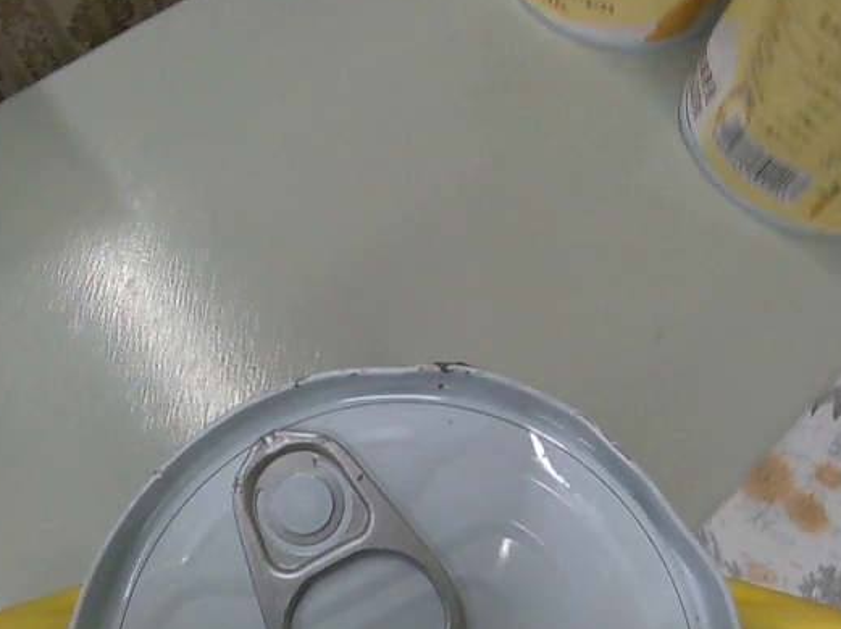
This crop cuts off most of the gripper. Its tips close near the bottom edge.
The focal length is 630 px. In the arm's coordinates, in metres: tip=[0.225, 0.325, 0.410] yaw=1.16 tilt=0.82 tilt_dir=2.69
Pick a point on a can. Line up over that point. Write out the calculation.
Can: pixel (793, 107)
Where the gripper would land: (401, 603)
Gap right in the picture ≈ 0.094 m
Gap up in the picture ≈ 0.107 m
Picture right, in the arm's axes = (cos(yaw), sin(yaw)) = (cos(1.16), sin(1.16)) = (0.399, 0.917)
Picture up, in the arm's axes = (-sin(yaw), cos(yaw)) = (-0.917, 0.399)
Move = gap right × picture right + gap up × picture up = 0.094 × (0.399, 0.917) + 0.107 × (-0.917, 0.399) = (-0.061, 0.129) m
Goal = tip + move = (0.225, 0.325) + (-0.061, 0.129) = (0.164, 0.454) m
Length of the move = √((-0.061)² + 0.129²) = 0.143 m
Lined up to begin with (within 0.02 m)? 0.143 ≥ 0.02, so no
